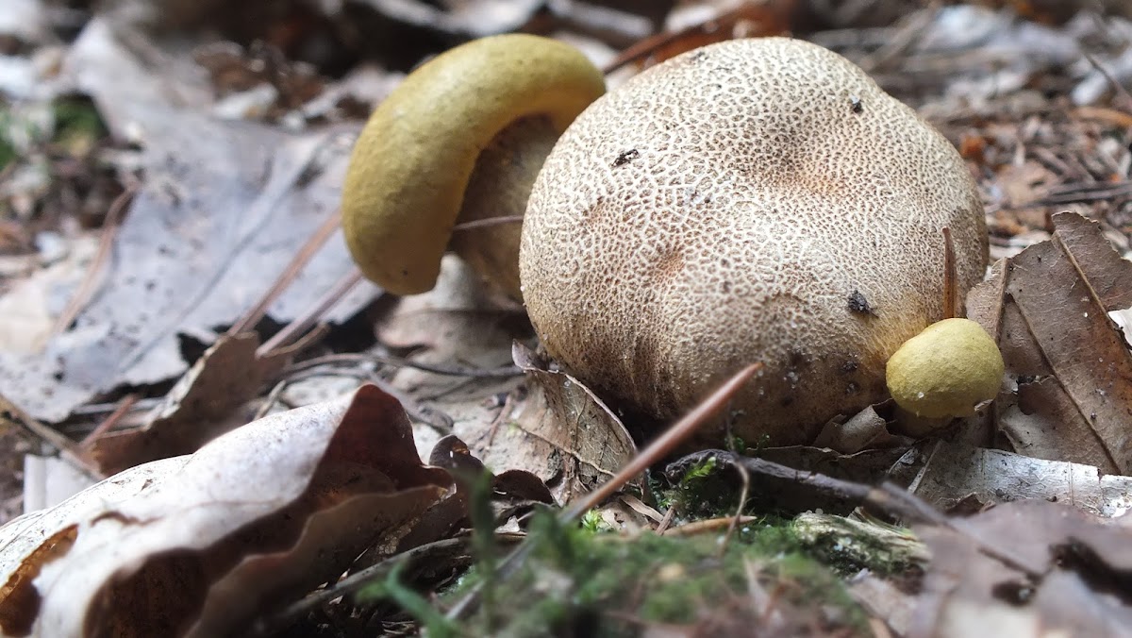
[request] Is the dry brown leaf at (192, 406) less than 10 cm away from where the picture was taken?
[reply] nope
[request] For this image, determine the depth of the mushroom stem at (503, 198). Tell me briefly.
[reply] That's 16.5 cm.
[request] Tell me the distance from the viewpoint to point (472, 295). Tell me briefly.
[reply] It's about 19.0 cm away.
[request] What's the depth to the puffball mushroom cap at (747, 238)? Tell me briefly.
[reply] Estimated at 12.7 cm.
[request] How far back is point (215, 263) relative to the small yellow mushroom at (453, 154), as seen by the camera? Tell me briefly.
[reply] 5.6 cm behind.
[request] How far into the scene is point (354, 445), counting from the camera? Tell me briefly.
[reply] Its depth is about 12.1 cm.
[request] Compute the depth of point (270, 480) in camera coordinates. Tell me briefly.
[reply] I'd say 11.2 cm.
